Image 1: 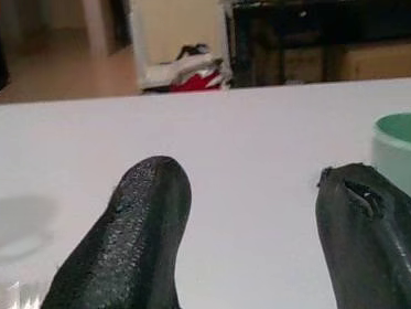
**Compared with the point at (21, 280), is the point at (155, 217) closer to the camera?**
yes

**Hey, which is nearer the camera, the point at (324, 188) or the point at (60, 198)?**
the point at (324, 188)

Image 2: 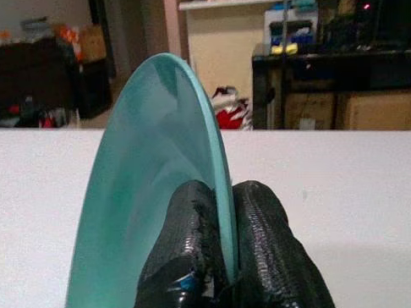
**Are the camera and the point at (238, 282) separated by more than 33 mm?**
yes

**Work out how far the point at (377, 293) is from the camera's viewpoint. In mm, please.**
about 302 mm

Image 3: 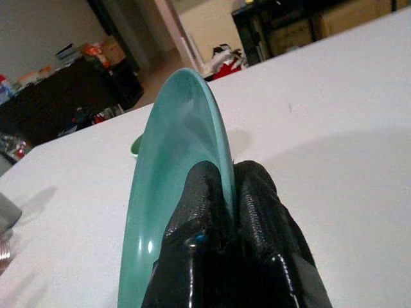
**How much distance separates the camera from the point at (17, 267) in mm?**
about 392 mm

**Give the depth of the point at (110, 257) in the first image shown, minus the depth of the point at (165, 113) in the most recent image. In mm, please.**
-119 mm

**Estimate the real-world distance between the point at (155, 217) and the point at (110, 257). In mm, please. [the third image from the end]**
about 10 mm

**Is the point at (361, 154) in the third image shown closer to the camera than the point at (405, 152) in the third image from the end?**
yes

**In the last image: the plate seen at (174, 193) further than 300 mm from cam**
no

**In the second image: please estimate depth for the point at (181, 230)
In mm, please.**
about 69 mm

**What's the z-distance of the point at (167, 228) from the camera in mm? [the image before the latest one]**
about 72 mm

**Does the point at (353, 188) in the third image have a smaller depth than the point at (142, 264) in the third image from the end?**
no

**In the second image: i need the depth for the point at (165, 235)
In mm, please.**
about 70 mm

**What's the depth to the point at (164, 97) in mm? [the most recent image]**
about 171 mm

